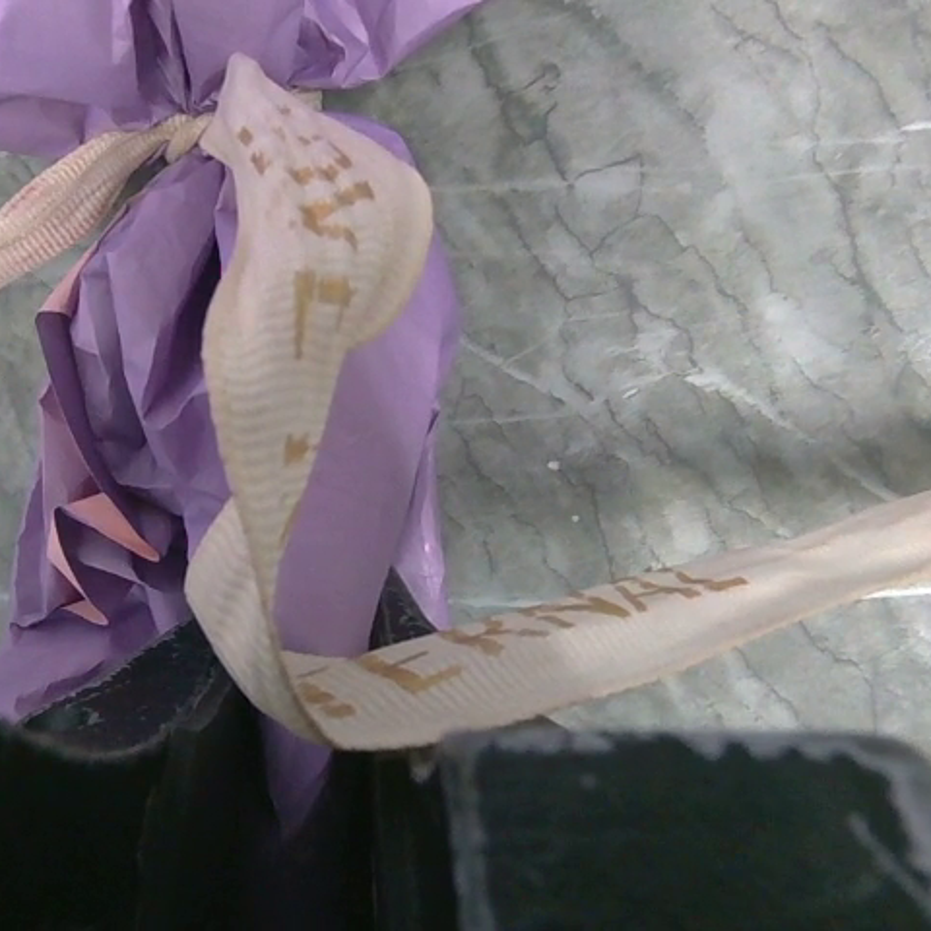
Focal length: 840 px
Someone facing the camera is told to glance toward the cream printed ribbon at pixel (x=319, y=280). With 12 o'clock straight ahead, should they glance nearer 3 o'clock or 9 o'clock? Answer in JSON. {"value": "3 o'clock"}
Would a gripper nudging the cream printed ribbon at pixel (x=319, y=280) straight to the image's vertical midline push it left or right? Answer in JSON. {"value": "right"}
